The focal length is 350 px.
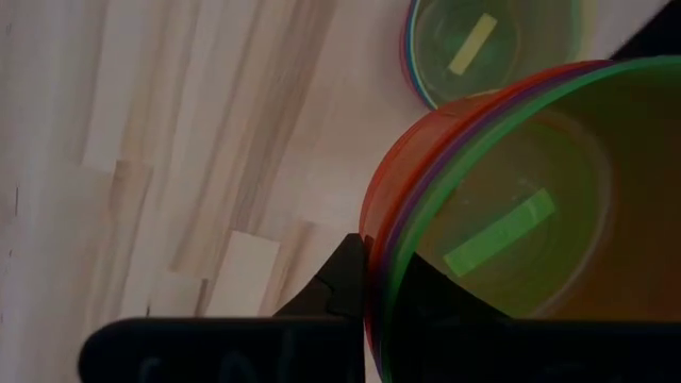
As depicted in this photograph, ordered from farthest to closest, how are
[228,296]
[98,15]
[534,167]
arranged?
1. [228,296]
2. [98,15]
3. [534,167]

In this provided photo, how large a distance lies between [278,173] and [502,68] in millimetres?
206

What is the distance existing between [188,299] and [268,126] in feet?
0.552

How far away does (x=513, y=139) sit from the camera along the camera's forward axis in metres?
0.128

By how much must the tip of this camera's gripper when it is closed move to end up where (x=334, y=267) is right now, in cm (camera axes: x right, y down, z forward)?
(-1.2, -0.2, -2.9)

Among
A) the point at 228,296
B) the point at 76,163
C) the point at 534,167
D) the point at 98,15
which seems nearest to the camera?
the point at 534,167

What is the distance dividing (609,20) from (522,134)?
26.0 cm

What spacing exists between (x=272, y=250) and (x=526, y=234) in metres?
0.214

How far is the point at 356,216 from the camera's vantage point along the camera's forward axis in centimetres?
30.4

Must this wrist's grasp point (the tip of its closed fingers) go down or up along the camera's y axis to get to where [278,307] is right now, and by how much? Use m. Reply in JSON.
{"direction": "down", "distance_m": 0.086}

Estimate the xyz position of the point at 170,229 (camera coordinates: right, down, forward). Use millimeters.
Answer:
(-142, 28, 283)

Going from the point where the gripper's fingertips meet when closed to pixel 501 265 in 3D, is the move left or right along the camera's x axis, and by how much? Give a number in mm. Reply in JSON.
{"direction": "right", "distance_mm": 56}

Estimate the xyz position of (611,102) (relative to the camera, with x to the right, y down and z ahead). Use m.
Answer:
(0.086, -0.029, 0.109)

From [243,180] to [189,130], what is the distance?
0.055 metres

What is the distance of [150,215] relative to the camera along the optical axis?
27.7cm

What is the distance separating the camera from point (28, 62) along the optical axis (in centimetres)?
23.5

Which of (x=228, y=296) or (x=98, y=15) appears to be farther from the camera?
(x=228, y=296)

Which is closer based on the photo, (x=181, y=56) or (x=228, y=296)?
(x=181, y=56)

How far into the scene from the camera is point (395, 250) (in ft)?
0.259

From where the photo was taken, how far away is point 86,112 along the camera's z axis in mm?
249

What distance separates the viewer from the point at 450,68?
0.912ft

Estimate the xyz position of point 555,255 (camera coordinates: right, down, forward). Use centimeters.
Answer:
(8.8, 2.5, 14.2)

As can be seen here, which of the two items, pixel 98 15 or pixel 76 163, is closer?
pixel 98 15

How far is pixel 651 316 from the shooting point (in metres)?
0.123

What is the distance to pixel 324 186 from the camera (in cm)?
29.2

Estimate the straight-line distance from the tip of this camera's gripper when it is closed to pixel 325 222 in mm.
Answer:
194

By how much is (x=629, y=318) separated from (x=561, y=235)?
36 millimetres
